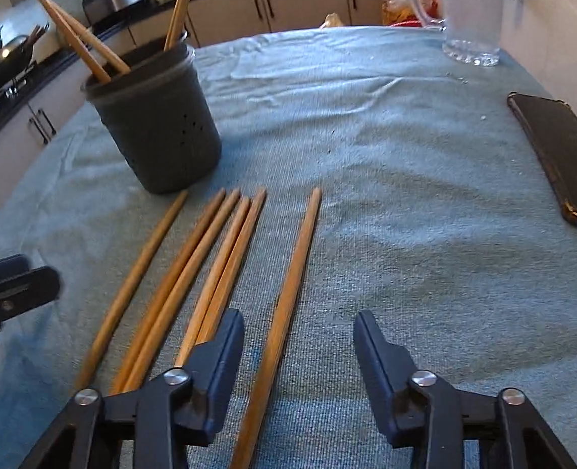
> i need the depth for the point at column 185, row 63
6.6 inches
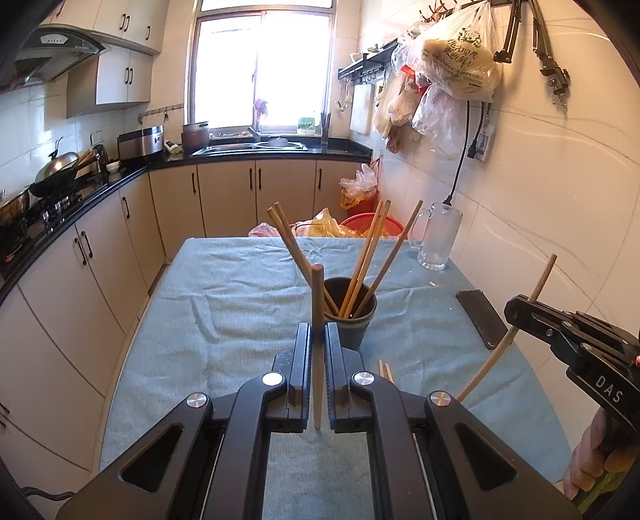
> i need the depth for the point at column 352, row 379
3.1 inches
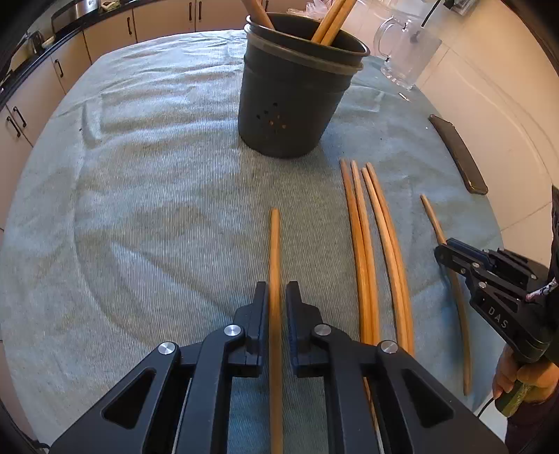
> i need the depth for the point at column 173, row 211
5.3 inches
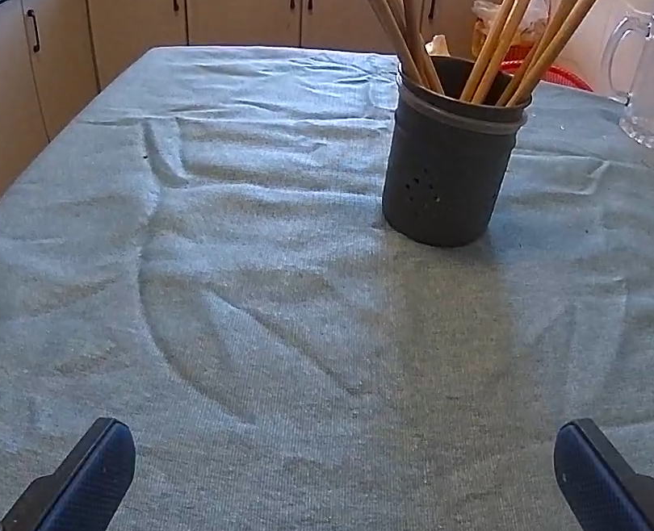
> i need the depth for the point at column 211, row 513
7.0 inches
